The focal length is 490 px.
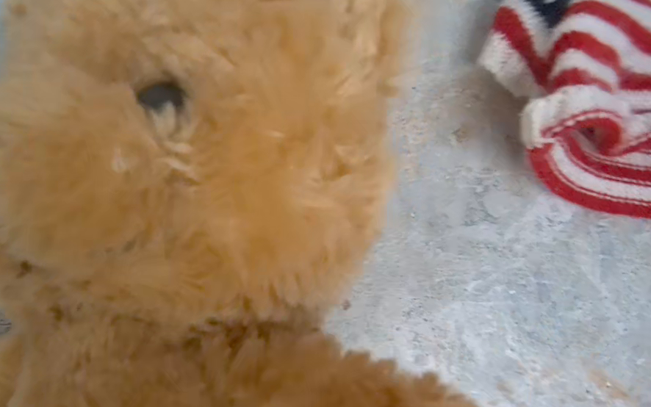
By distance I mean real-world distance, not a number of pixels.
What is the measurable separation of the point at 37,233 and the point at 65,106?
0.091 ft

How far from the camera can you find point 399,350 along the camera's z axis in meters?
0.20

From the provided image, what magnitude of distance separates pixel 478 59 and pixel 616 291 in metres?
0.12

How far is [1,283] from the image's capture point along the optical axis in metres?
0.12

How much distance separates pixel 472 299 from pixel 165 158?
0.15m

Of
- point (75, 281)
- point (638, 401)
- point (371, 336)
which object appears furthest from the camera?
point (638, 401)

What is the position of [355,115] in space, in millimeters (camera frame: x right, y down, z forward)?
(7, -19, 127)

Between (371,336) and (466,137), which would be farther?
(466,137)

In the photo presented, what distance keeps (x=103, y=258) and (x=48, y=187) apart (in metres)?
0.02

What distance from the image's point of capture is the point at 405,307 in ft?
0.69

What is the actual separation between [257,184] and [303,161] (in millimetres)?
13

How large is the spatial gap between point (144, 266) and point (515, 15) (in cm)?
18.1

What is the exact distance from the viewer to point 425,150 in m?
0.23

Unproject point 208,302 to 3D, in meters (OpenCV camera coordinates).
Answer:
(-0.029, 0.023, 0.115)

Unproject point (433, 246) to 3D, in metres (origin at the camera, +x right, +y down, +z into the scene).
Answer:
(0.046, 0.019, 0.217)

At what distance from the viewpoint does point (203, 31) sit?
121mm

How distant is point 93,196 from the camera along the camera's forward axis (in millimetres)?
109

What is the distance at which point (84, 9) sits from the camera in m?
0.12

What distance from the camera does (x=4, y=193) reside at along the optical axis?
0.350 feet

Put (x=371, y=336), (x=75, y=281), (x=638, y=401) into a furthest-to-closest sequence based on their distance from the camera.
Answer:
(x=638, y=401) > (x=371, y=336) > (x=75, y=281)

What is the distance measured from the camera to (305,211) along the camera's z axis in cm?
12.0

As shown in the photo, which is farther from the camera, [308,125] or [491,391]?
[491,391]
